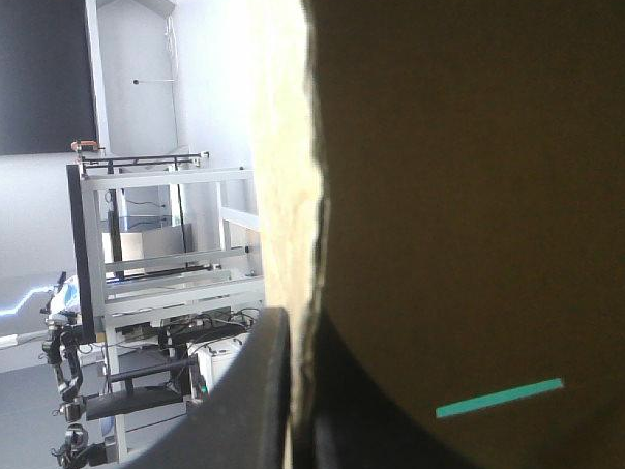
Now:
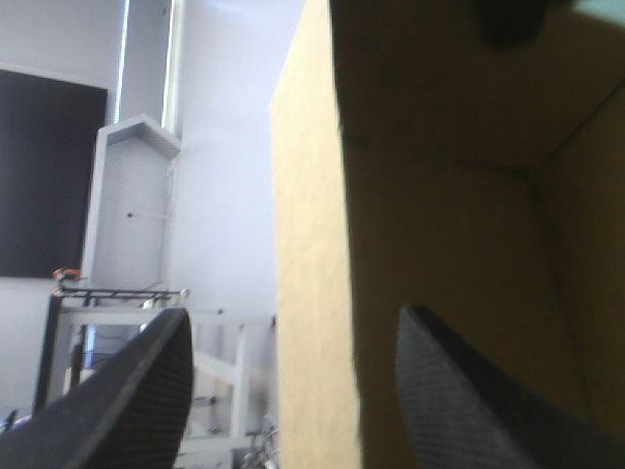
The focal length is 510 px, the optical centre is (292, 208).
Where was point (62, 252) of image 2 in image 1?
[76, 125]
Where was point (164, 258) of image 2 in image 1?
[178, 122]
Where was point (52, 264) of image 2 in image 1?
[68, 137]
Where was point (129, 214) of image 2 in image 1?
[135, 81]
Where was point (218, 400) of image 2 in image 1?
[252, 248]
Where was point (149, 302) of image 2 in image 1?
[173, 166]
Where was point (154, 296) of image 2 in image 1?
[176, 160]
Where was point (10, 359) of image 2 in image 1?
[51, 232]
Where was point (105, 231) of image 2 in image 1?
[114, 100]
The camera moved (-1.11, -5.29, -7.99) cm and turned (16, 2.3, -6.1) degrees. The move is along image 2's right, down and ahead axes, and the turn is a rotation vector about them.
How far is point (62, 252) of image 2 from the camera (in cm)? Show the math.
Same point in image 1: (76, 125)
Lens distortion: small
Corrected for the turn = (76, 125) rotated by (-16, -2.3, 6.1) degrees = (57, 244)
Shift in y = 244 - 252 = -8 px, too small to triangulate
Estimated depth ~ 431.3 cm
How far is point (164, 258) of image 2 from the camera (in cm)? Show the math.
Same point in image 1: (178, 122)
Lens distortion: small
Corrected for the turn = (178, 122) rotated by (-16, -2.3, 6.1) degrees = (160, 252)
Shift in y = 252 - 258 = -6 px, too small to triangulate
Estimated depth ~ 507.0 cm
